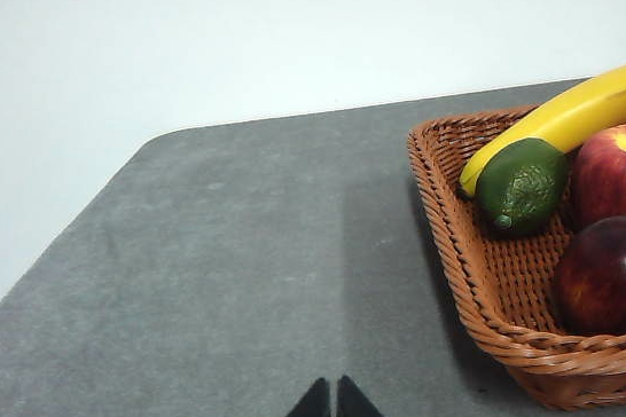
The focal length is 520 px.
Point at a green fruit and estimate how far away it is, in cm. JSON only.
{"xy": [521, 186], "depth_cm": 33.1}
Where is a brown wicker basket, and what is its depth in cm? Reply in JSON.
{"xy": [500, 277], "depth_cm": 32.7}
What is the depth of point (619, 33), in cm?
63.7
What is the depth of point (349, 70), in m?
0.663
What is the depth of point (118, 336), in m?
0.342
